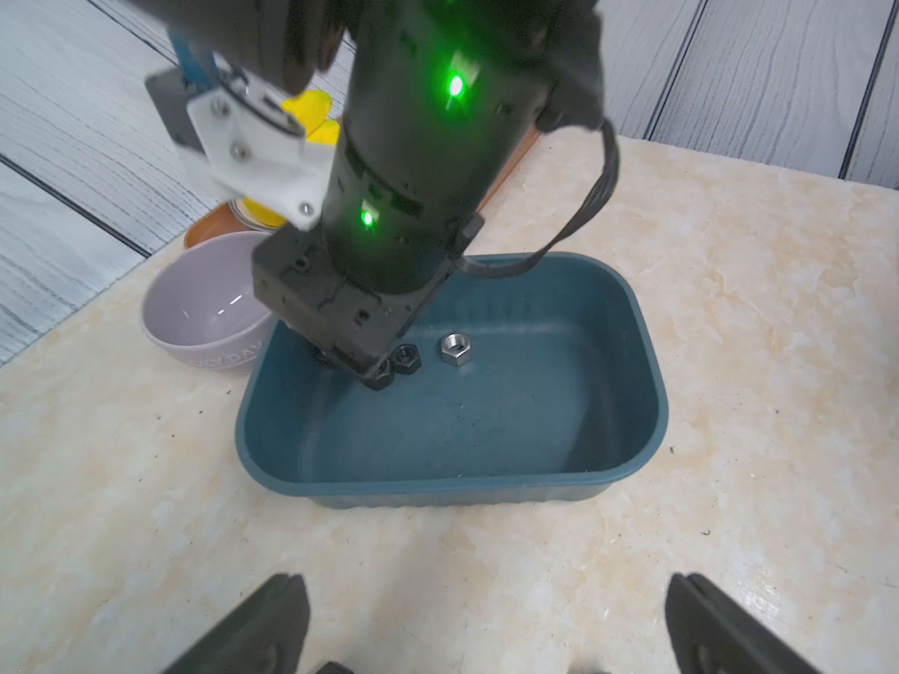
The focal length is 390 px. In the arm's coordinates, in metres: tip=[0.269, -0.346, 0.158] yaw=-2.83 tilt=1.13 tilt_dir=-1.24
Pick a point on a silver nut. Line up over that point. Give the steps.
Silver nut: at (455, 343)
Spot straight below the gripper: (487, 637)
Offset right in the picture ~ -0.019 m
Offset up in the picture ~ 0.179 m
Picture right, in the arm's axes = (cos(yaw), sin(yaw)) = (cos(-2.83), sin(-2.83)) = (-0.952, -0.307)
Picture up, in the arm's axes = (-sin(yaw), cos(yaw)) = (0.307, -0.952)
Move = offset right * picture right + offset up * picture up = -0.019 * (-0.952, -0.307) + 0.179 * (0.307, -0.952) = (0.073, -0.165) m
Target = tip + move = (0.269, -0.346) + (0.073, -0.165) = (0.342, -0.511) m
Length of the move = sqrt(0.073**2 + (-0.165)**2) = 0.180 m
Lined up already (within 0.02 m)? 0.180 >= 0.02, so no
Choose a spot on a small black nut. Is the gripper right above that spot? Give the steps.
Small black nut: at (334, 670)
Spot straight below the gripper: (487, 637)
Offset right in the picture ~ -0.077 m
Offset up in the picture ~ -0.013 m
Picture right, in the arm's axes = (cos(yaw), sin(yaw)) = (cos(-2.83), sin(-2.83)) = (-0.952, -0.307)
Picture up, in the arm's axes = (-sin(yaw), cos(yaw)) = (0.307, -0.952)
Move = offset right * picture right + offset up * picture up = -0.077 * (-0.952, -0.307) + (-0.013) * (0.307, -0.952) = (0.069, 0.036) m
Target = tip + move = (0.269, -0.346) + (0.069, 0.036) = (0.338, -0.310) m
Length of the move = sqrt(0.069**2 + 0.036**2) = 0.078 m
Lined up (within 0.02 m)? 0.078 >= 0.02, so no
